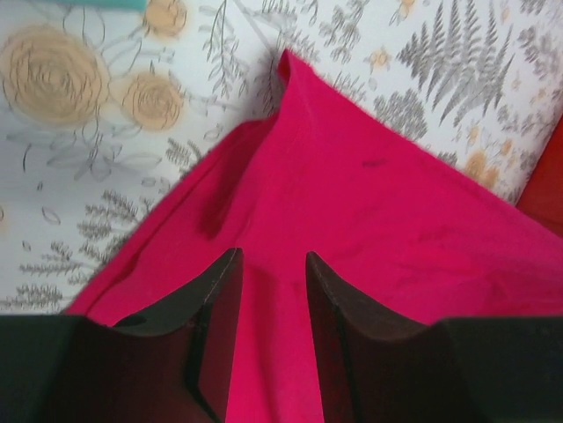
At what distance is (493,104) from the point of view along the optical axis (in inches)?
12.87

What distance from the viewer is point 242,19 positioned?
0.177 m

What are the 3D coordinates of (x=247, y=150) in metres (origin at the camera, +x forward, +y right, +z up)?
(0.197, -0.015, 0.037)

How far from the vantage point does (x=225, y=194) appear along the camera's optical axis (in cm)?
20.1

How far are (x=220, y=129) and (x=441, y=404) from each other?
177mm

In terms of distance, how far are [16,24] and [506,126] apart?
406 mm

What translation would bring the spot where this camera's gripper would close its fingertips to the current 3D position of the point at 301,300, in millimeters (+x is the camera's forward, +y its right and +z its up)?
(106, 21, -46)

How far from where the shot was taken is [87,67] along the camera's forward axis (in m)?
0.149

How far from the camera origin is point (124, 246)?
183 mm

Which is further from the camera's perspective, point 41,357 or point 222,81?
point 222,81

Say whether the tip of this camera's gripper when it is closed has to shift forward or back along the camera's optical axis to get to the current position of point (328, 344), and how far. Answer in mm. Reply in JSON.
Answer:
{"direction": "back", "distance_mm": 77}

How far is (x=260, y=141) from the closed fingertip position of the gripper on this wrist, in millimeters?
76

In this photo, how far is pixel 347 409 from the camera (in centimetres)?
6.6

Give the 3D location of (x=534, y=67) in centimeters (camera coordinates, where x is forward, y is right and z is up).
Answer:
(34.4, 26.2, 14.8)

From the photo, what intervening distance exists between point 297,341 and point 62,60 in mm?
233

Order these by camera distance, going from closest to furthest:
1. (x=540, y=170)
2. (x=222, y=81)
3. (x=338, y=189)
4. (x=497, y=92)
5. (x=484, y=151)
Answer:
(x=222, y=81) → (x=338, y=189) → (x=497, y=92) → (x=484, y=151) → (x=540, y=170)

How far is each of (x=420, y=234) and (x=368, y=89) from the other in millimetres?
154

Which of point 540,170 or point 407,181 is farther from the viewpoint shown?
point 540,170

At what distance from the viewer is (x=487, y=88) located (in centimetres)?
31.3

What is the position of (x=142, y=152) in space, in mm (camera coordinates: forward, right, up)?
(173, -67, 31)

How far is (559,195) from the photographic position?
1.283 ft

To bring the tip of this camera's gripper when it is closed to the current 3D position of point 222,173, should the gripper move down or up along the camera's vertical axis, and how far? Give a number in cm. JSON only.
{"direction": "up", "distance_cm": 4.1}

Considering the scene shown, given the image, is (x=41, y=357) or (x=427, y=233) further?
(x=427, y=233)

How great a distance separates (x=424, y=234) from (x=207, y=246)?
219 millimetres

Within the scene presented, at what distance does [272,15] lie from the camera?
18.4 cm

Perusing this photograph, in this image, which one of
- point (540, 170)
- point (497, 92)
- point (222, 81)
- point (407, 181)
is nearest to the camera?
point (222, 81)

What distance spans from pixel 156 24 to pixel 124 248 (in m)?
0.111
